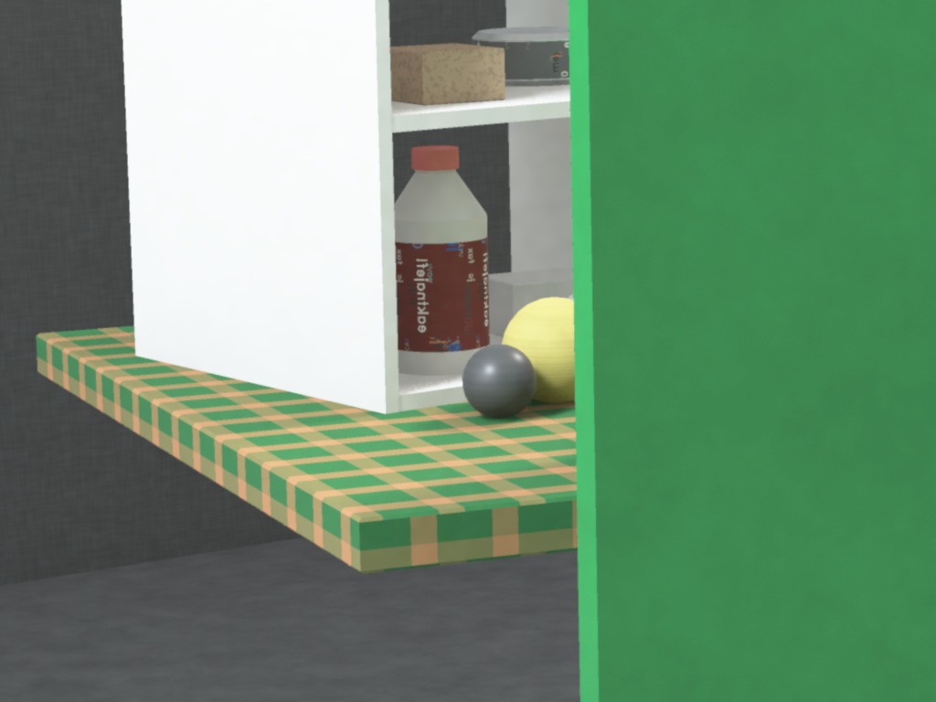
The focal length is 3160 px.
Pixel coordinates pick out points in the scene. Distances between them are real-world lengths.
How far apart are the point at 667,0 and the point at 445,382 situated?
2.332 ft

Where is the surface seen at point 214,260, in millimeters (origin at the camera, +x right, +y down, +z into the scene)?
(-167, -59, 2082)

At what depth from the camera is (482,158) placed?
488.9 centimetres

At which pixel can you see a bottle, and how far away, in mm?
[440, 268], 1999 mm

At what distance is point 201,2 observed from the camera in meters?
2.058

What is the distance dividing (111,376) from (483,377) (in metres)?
0.323

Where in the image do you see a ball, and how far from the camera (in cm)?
[499, 381], 189.0 cm

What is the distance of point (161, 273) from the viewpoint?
2.139 meters

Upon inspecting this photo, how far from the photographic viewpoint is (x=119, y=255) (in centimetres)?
456.8

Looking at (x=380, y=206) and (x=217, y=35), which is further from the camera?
(x=217, y=35)

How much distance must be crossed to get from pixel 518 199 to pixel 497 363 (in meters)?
0.470

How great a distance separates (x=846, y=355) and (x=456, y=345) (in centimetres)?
67.7

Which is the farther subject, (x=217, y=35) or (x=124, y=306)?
(x=124, y=306)

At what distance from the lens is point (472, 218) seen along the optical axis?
2004 millimetres

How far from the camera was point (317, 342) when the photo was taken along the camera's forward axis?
1.991 meters

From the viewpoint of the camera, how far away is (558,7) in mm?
2282

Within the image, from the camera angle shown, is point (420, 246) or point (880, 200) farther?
point (420, 246)

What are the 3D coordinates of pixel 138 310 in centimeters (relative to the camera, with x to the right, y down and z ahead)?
(-22.6, -2.8, 217.0)

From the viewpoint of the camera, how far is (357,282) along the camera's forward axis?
6.387 ft
